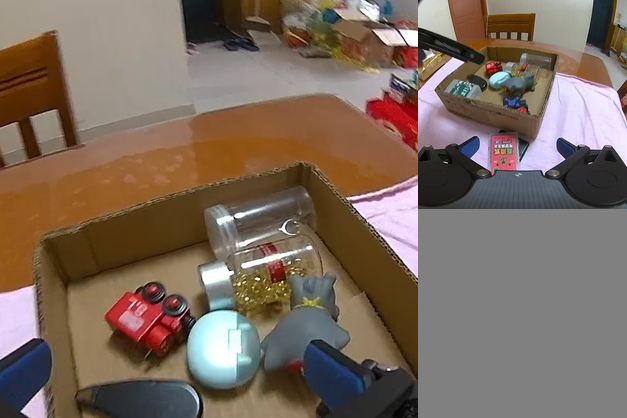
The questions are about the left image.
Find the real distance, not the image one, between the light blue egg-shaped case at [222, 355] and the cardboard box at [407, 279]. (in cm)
14.0 centimeters.
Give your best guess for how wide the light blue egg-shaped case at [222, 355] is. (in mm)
51 millimeters.
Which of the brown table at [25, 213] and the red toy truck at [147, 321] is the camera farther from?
The brown table.
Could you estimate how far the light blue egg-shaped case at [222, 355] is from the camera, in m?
0.252 meters.
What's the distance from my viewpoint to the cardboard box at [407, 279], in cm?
23.7 centimeters.
